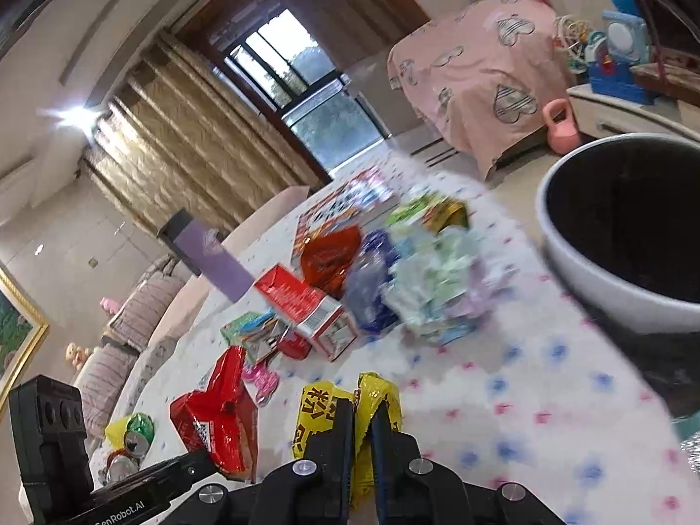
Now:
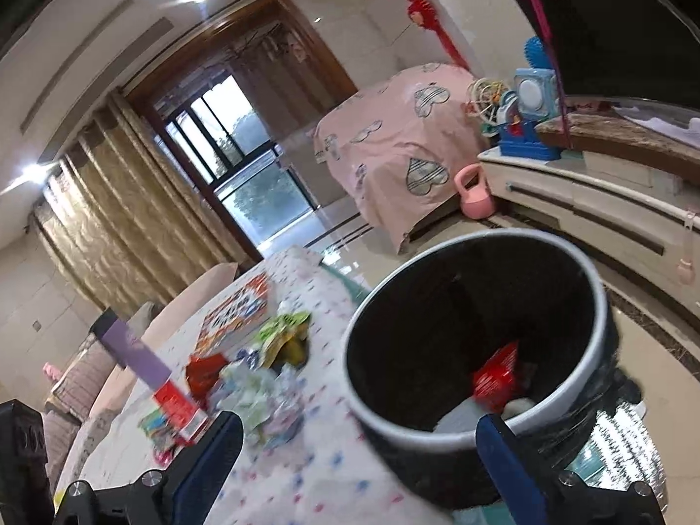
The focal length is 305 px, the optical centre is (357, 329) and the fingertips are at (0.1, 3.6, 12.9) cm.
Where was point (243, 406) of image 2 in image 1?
[431, 274]
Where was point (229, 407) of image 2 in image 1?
[411, 275]
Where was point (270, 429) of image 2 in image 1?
[457, 311]
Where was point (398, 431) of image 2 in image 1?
[657, 298]
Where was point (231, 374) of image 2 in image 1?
[405, 231]
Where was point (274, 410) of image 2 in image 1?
[479, 279]
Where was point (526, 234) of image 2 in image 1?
[689, 144]
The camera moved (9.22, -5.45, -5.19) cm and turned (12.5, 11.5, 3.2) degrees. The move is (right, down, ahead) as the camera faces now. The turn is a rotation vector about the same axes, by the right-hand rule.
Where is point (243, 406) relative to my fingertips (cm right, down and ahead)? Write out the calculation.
Same point in image 1: (431, 274)
Lens distortion: too large to triangulate
Estimated depth ≈ 21.6 cm
Right of the camera ≈ -8.7 cm
Down from the camera ≈ 5.9 cm
Offset = (right, down, depth) − fingertips = (-8.7, 5.9, 21.6) − (0.1, 3.6, 12.9) = (-8.8, 2.3, 8.7) cm
Would the fingertips close on that exact spot? no
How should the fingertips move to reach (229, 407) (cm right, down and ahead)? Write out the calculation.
Same point in image 1: (411, 275)
Lens distortion: too large to triangulate
Estimated depth ≈ 21.5 cm
Right of the camera ≈ -9.9 cm
Down from the camera ≈ 6.1 cm
Offset = (right, down, depth) − fingertips = (-9.9, 6.1, 21.5) − (0.1, 3.6, 12.9) = (-10.0, 2.5, 8.6) cm
Would the fingertips close on that exact spot? no
